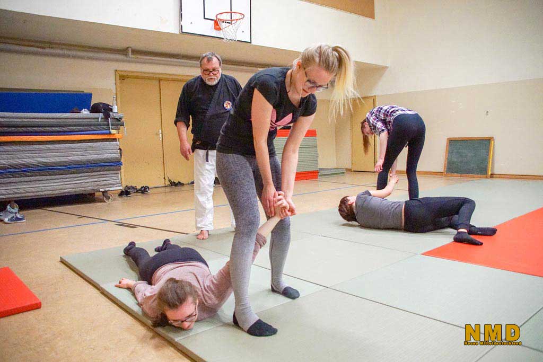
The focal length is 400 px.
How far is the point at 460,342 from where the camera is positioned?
5.16 feet

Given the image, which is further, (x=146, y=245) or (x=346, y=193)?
(x=346, y=193)

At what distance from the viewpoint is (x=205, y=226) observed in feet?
11.4

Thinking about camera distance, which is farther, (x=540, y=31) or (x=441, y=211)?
(x=540, y=31)

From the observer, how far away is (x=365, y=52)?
8727 millimetres

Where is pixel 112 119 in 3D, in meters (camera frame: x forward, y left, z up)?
(5.85, 2.34, 0.90)

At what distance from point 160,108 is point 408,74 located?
18.0 feet

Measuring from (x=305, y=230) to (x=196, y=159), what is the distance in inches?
46.0

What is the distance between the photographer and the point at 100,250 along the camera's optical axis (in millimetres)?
3133

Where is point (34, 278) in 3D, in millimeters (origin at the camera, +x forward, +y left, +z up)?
(2564, 1530, -629)

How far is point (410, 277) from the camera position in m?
2.31

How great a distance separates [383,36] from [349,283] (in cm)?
821

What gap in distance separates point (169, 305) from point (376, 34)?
28.7ft

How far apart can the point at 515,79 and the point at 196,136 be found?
6.68 metres

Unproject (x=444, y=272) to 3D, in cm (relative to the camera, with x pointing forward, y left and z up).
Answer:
(237, -103, -54)

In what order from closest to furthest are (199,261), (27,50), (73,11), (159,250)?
(199,261), (159,250), (73,11), (27,50)

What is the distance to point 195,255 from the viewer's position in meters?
2.23

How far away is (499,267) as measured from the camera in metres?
2.40

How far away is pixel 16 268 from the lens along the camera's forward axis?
2.77 metres

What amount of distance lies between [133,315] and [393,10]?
9.18m

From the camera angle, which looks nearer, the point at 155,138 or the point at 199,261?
the point at 199,261

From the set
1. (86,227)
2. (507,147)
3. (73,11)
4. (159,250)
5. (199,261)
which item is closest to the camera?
(199,261)

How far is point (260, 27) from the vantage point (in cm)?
688
